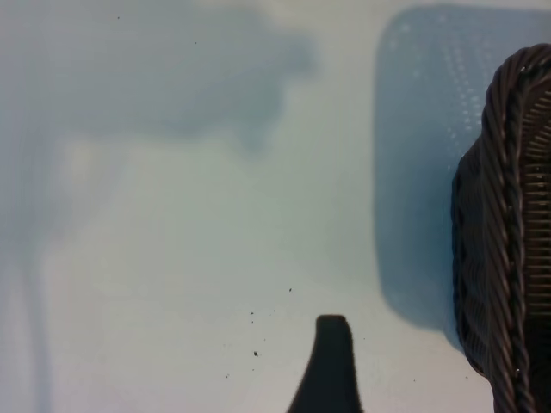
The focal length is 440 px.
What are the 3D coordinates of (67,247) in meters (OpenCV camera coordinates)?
(-0.099, 0.024, 0.208)

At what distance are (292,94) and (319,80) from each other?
1.7 cm

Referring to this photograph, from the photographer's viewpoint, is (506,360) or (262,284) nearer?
(506,360)

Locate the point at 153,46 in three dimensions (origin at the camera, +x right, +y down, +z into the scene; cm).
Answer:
(-6.4, -7.4, 22.3)

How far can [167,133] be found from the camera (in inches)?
8.68

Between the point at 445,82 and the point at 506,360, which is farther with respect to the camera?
the point at 445,82

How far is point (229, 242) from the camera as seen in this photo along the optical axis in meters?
0.221

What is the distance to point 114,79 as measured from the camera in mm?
218

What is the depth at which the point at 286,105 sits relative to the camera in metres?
0.232

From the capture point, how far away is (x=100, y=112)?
21.6cm

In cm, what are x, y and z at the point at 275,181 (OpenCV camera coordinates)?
(-0.3, -0.7, 22.8)

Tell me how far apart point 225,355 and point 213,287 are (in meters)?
0.033

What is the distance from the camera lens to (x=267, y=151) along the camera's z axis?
0.228m

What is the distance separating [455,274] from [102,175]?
7.25 inches

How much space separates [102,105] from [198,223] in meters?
0.073

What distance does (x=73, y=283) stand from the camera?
0.680 feet

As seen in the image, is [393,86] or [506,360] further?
[393,86]

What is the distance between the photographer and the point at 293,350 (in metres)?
0.221

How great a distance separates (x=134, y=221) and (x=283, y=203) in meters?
0.073

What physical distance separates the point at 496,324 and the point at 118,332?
0.163 meters

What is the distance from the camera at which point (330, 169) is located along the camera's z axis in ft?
0.765
